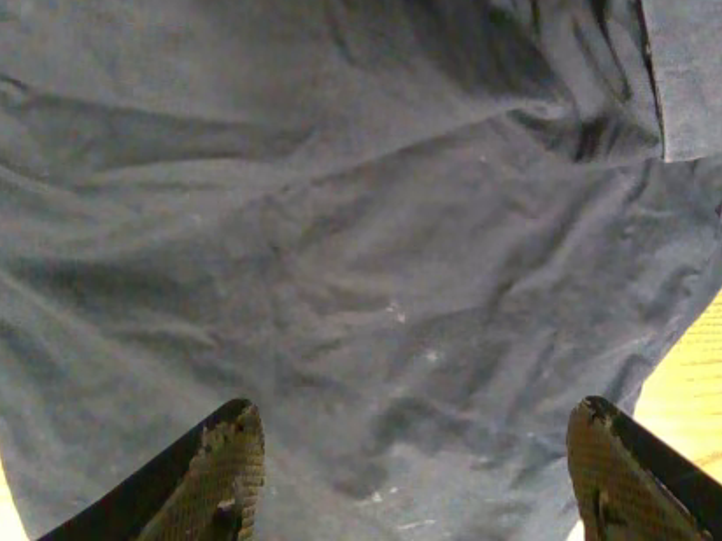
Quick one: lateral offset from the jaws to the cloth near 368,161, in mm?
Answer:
Left 18 mm.
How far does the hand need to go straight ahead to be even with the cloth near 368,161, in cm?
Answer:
13.6 cm.
